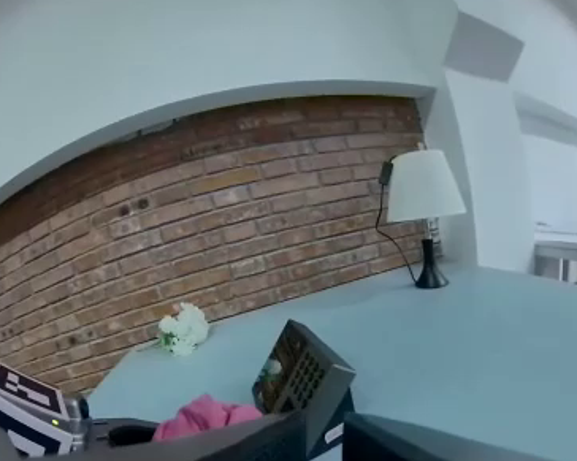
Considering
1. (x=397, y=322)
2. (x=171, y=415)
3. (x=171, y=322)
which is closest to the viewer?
(x=171, y=415)

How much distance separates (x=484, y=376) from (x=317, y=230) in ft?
2.190

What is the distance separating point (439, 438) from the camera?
51mm

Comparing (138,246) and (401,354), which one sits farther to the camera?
(138,246)

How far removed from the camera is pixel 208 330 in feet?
2.123

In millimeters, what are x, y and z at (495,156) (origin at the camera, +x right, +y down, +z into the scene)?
(757, -333, 720)

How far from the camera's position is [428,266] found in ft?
1.942

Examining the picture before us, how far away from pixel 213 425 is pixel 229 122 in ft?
2.735

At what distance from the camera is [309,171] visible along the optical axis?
2.735 ft

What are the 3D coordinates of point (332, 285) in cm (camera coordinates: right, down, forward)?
(15.3, 19.5, 82.3)

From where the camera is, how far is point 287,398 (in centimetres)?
21.3

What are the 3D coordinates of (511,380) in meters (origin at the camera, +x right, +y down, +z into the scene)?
(0.272, 0.172, 0.174)

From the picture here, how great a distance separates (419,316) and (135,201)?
2.896 feet

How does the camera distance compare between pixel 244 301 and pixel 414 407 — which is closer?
pixel 414 407

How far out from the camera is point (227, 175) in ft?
2.616

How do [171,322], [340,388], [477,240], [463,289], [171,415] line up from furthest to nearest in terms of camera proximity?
1. [477,240]
2. [171,322]
3. [463,289]
4. [171,415]
5. [340,388]

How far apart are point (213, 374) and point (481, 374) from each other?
470mm

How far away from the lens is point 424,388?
227 millimetres

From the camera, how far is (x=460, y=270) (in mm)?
651

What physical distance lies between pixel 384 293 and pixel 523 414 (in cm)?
50.3

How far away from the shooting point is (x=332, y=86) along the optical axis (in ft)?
2.443

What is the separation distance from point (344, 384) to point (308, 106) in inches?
34.36

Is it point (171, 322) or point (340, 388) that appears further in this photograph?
point (171, 322)
